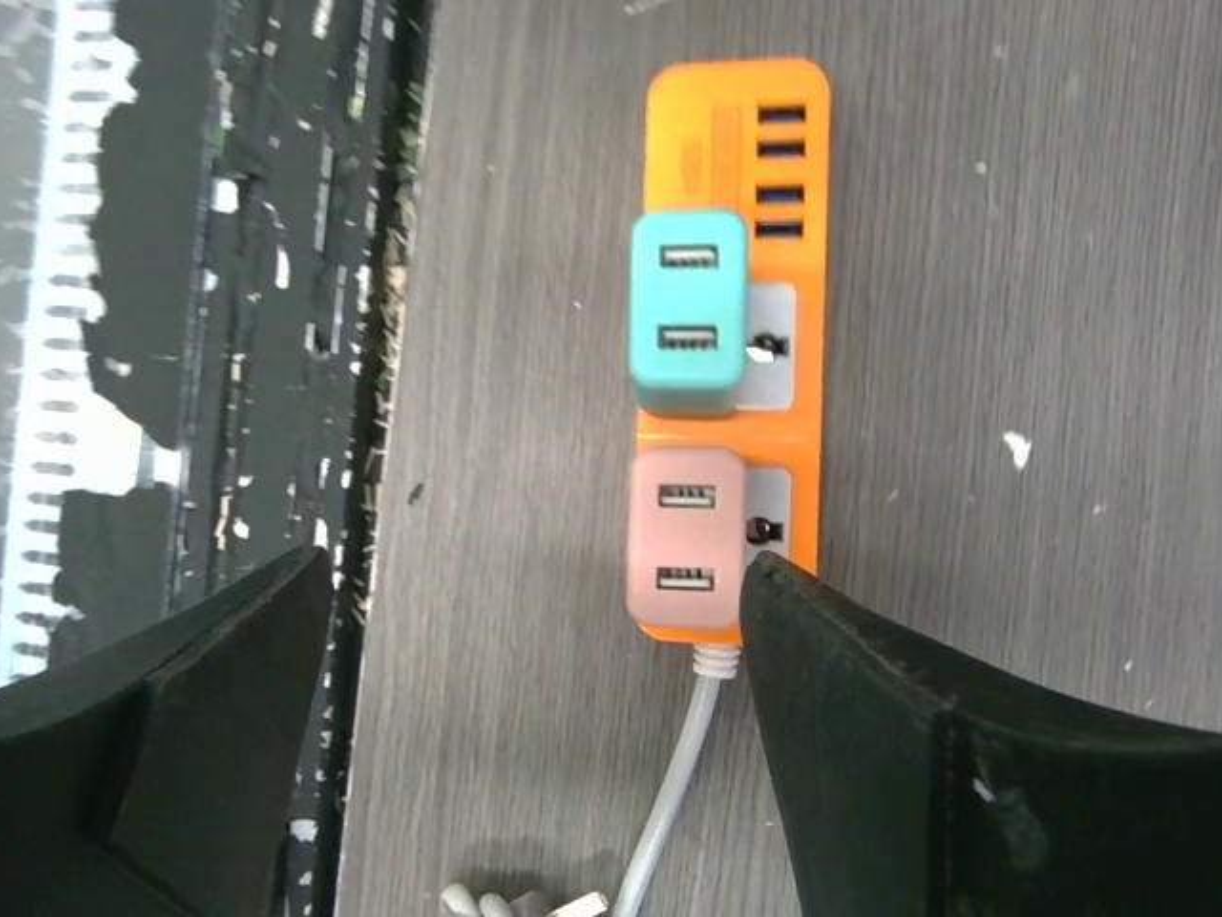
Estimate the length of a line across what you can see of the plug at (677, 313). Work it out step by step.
Actual size ≈ 2.4 cm
Edges: (631, 313), (745, 313)
Size in the image = 745 - 631 = 114 px
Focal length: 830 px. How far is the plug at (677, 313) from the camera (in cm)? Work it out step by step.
Depth = focal length * actual size / size in the image = 830 * 2.4 / 114 = 17.5 cm
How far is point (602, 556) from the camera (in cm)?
25.8
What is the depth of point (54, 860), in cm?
6.8
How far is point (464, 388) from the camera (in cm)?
26.7
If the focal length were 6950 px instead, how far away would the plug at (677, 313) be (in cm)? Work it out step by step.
Depth = focal length * actual size / size in the image = 6950 * 2.4 / 114 = 146.3 cm
